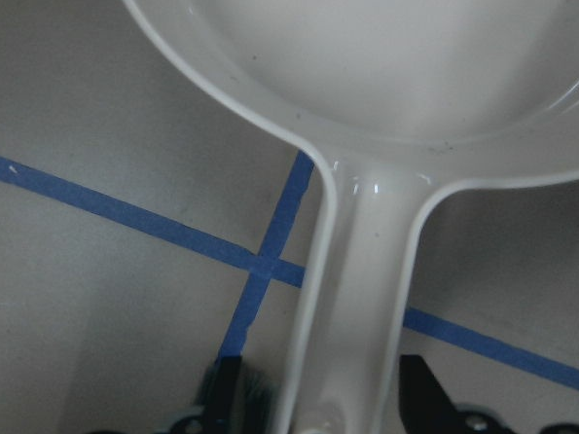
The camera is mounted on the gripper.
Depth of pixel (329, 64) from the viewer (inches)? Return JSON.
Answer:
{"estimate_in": 7.4}
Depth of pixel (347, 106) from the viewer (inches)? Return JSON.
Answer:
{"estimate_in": 7.6}
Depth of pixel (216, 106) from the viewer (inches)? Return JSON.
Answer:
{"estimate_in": 7.6}
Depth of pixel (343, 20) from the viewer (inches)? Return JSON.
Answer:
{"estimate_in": 7.3}
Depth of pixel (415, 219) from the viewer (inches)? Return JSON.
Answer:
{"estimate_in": 4.8}
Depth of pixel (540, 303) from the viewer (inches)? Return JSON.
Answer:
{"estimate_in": 8.3}
